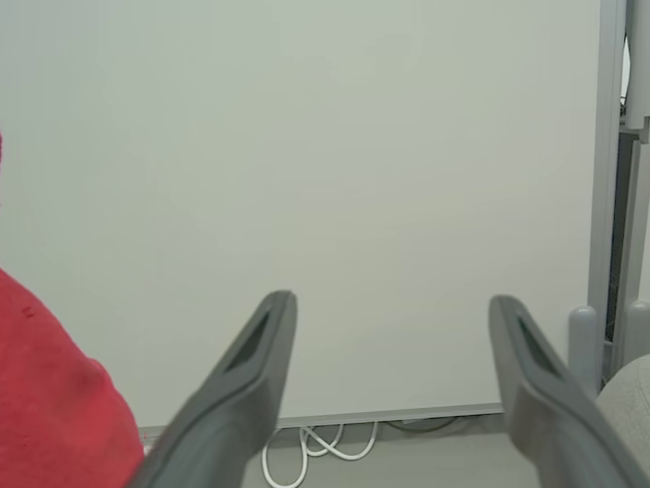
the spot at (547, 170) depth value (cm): 60.6
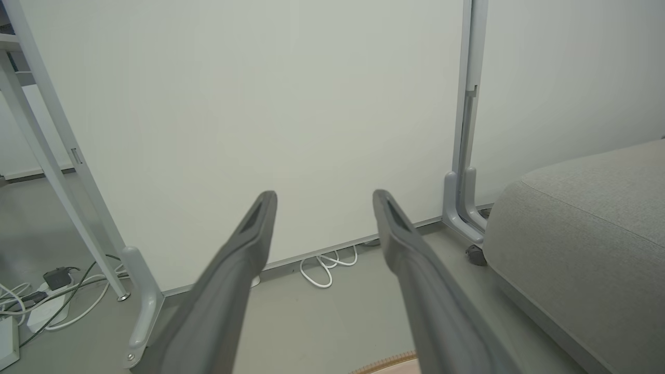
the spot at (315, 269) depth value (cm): 82.5
